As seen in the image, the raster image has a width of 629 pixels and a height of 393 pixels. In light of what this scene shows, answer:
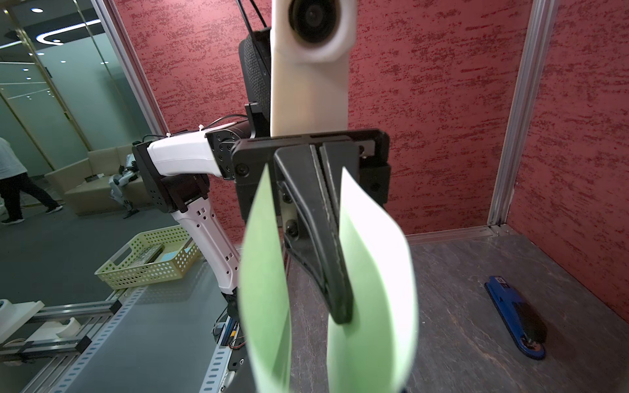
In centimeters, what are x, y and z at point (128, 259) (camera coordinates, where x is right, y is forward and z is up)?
(-68.9, 83.0, -23.5)

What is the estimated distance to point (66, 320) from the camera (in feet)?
2.220

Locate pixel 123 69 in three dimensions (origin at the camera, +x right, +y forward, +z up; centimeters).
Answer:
(-49.5, 58.0, 30.4)

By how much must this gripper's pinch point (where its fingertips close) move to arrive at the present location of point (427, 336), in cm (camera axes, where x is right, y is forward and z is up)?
(24.6, 37.0, -23.3)

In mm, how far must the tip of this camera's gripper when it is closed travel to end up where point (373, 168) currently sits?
94

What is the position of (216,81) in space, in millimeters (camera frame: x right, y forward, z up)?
(-260, 609, 288)

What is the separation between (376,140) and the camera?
143mm

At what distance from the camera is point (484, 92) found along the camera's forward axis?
595mm

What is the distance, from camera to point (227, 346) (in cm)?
51.7

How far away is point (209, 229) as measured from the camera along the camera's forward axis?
0.443m

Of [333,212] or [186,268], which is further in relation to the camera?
[186,268]

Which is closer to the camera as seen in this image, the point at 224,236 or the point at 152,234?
the point at 224,236

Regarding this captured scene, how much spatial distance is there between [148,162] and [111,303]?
60.0 cm

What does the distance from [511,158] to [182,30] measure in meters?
0.967

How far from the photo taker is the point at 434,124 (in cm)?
63.5

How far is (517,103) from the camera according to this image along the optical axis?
587 mm

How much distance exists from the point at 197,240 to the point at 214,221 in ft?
0.149

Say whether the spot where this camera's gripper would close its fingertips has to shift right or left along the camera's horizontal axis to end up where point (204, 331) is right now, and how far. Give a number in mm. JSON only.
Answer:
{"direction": "left", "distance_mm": 273}

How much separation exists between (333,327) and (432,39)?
26.93 inches

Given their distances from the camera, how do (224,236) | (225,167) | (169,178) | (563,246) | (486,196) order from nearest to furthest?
(225,167) < (169,178) < (224,236) < (563,246) < (486,196)

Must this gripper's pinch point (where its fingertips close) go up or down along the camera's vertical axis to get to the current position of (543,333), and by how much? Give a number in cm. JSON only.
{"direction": "down", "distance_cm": 18.2}

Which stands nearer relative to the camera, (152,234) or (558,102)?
(558,102)

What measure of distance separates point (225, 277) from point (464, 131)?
0.727m

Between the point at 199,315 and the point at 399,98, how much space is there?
787 mm

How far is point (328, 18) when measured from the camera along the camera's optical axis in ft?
0.313

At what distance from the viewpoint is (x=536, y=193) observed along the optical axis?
603 mm

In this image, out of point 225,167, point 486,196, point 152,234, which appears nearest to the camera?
point 225,167
